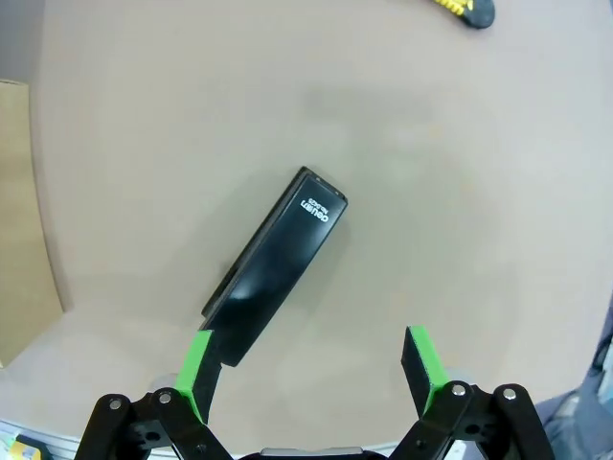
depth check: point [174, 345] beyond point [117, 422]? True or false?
True
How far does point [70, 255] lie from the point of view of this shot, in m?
0.213m
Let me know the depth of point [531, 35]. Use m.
0.190m
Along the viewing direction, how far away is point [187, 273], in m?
0.221m
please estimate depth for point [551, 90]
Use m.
0.202m
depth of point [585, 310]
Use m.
0.254m
